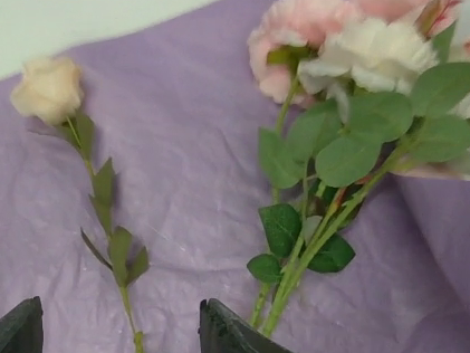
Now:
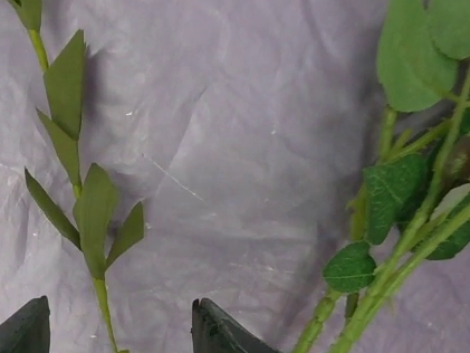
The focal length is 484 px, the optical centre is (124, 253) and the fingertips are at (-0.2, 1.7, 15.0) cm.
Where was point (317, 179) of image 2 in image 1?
[247, 233]
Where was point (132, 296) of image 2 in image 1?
[143, 305]
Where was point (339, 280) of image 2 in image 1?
[258, 274]
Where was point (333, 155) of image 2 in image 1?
[255, 220]
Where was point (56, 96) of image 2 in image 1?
[98, 189]
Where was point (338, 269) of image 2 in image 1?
[258, 270]
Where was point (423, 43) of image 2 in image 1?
[286, 156]
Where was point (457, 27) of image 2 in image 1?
[302, 148]
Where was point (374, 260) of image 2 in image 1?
[281, 267]
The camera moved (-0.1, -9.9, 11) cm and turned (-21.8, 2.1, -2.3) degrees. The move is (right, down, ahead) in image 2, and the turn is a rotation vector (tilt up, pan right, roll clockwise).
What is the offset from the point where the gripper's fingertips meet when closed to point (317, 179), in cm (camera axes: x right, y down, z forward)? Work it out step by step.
In image 1: (247, 233)
Lens distortion: small
Corrected for the turn = (247, 233) rotated by (21.8, -2.1, 2.3) degrees = (243, 42)
Disparity in y = 42 - 179 = -137 px
Pixels from centre = 42 - 253 = -211 px
Depth = (focal length × move down - pixels from centre × move ahead) / disparity = (484 × (-9.9) - (-211) × 11) / (-137) = (-4791.6 - (-2321)) / (-137) = -2470.6 / (-137) = 18.0 cm
Right of the camera = (x - centre x) × depth / focal length = (317 - 124) × 18.0 / 484 = 7.2 cm
Down from the camera = (y - centre y) × depth / focal length = (179 - 253) × 18.0 / 484 = -2.8 cm
From the fingertips = (right, down, depth) - fingertips = (7.2, -2.8, 18.0) - (-0.2, 1.7, 15.0) = (7.4, -4.5, 3.0) cm
Between the fingers? no
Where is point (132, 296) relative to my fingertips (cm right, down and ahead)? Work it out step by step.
In image 1: (143, 305)
Lens distortion: small
Corrected for the turn = (143, 305) rotated by (21.8, -2.1, 2.3) degrees = (127, 118)
Disparity in y = 118 - 296 = -178 px
Pixels from centre = 118 - 253 = -135 px
Depth = (focal length × move down - pixels from centre × move ahead) / disparity = (484 × (-9.9) - (-135) × 11) / (-178) = (-4791.6 - (-1485)) / (-178) = -3306.6 / (-178) = 18.6 cm
Right of the camera = (x - centre x) × depth / focal length = (132 - 124) × 18.6 / 484 = 0.3 cm
Down from the camera = (y - centre y) × depth / focal length = (296 - 253) × 18.6 / 484 = 1.7 cm
From the fingertips = (right, down, depth) - fingertips = (0.3, 1.7, 18.6) - (-0.2, 1.7, 15.0) = (0.5, 0.0, 3.6) cm
Between the fingers? no
